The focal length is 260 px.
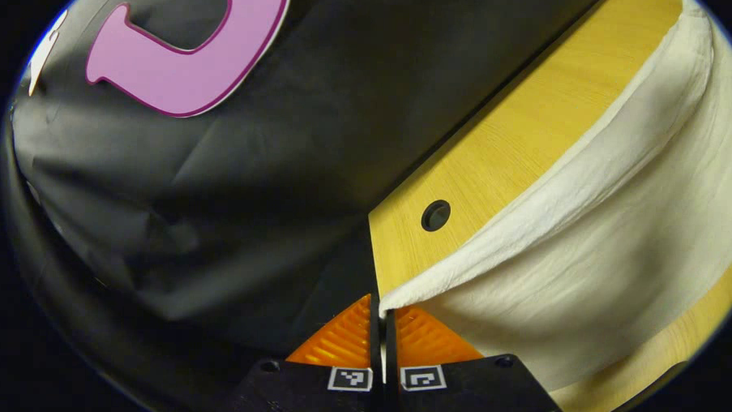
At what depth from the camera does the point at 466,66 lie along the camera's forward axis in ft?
0.920

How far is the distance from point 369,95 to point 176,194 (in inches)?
12.02

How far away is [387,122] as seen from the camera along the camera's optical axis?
31.7 centimetres

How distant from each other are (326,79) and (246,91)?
91 millimetres

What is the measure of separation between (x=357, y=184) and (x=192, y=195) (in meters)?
0.248

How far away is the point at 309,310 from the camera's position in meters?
0.523

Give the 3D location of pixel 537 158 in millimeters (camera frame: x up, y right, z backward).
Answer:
(62, 209, -261)

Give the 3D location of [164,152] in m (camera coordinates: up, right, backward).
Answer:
(0.070, -0.263, -0.254)

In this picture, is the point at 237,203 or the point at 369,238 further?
the point at 369,238

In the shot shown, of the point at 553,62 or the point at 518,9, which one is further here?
the point at 553,62

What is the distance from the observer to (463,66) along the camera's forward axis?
0.279 m

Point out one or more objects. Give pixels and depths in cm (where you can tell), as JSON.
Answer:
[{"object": "white trousers", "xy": [618, 229]}, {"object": "yellow wooden table", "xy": [513, 139], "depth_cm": 30.6}]

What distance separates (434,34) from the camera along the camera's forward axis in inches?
9.34

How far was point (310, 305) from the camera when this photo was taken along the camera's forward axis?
0.522 m

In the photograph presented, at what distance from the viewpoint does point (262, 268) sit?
44.0cm

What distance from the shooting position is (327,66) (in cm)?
23.9

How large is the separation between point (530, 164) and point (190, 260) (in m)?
0.547

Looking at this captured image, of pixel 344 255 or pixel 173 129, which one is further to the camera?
pixel 344 255
